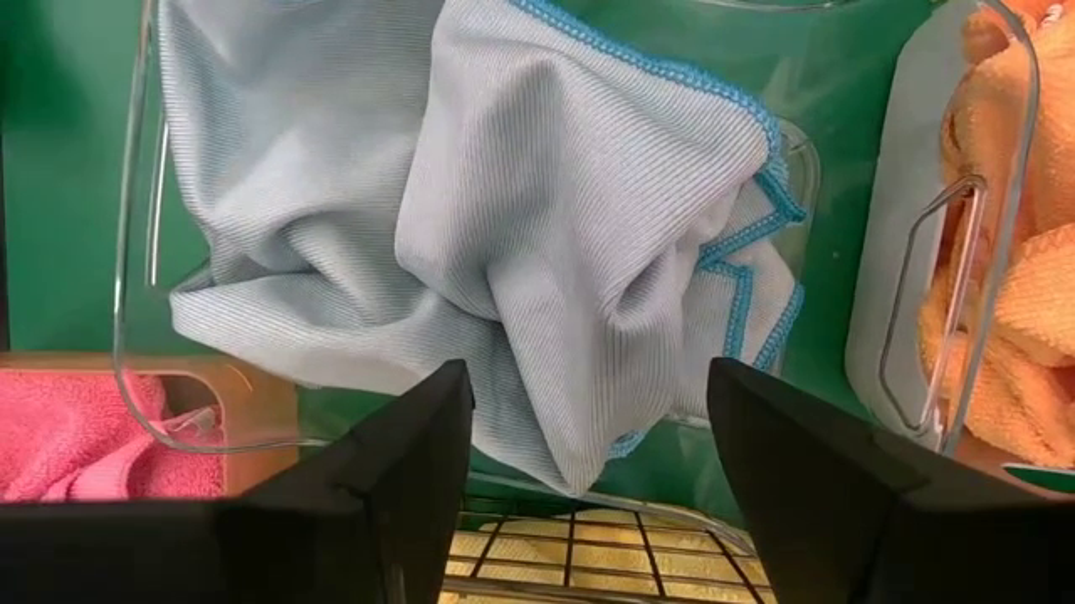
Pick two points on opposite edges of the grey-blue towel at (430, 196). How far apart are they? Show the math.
Actual span ~ 22.8 cm
Endpoints: (161, 85), (784, 342)
Apparent span = sqrt((784 - 161)**2 + (342 - 85)**2) = 674 px
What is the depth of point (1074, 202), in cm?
14.0
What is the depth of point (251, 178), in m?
0.168
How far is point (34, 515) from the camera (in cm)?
3.5
